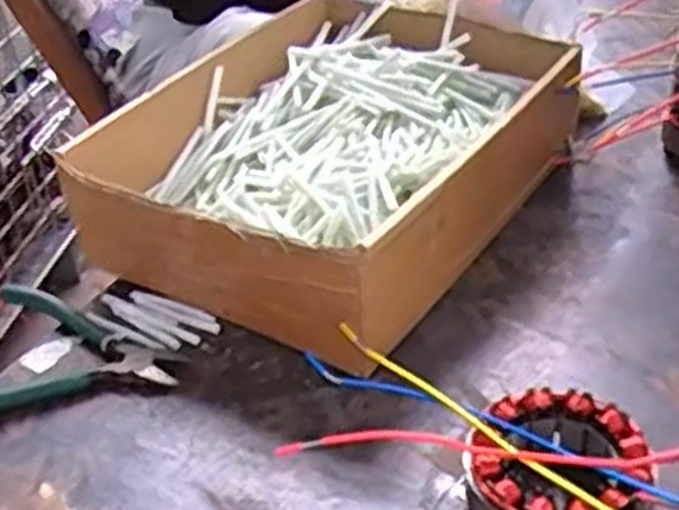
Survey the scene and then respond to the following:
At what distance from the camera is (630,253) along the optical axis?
0.652 meters

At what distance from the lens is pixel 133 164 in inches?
26.68

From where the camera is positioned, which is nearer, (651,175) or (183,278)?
(183,278)

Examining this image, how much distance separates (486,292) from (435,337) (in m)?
0.054

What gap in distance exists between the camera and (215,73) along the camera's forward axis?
0.721m

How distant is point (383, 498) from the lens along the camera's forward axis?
1.657ft

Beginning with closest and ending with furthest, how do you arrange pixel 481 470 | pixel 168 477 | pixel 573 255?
pixel 481 470, pixel 168 477, pixel 573 255

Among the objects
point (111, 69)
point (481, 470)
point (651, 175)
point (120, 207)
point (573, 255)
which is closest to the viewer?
point (481, 470)

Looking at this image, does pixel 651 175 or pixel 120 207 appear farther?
pixel 651 175

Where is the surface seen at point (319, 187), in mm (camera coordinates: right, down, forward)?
(-13, -44, 632)

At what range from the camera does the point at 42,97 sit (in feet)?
4.578

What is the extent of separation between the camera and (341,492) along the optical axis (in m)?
0.510

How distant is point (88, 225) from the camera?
2.048 ft

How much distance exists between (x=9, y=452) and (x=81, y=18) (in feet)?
2.629

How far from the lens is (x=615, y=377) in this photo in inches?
22.01

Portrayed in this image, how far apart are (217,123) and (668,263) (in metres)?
0.337

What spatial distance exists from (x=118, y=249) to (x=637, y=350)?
0.327 meters

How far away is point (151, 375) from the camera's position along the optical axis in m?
0.576

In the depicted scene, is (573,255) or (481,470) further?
(573,255)

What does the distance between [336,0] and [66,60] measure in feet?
2.246

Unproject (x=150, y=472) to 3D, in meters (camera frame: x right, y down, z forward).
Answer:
(-0.100, 0.114, 0.527)

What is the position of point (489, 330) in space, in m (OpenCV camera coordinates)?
(0.091, 0.045, 0.599)

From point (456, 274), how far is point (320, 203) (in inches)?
3.92
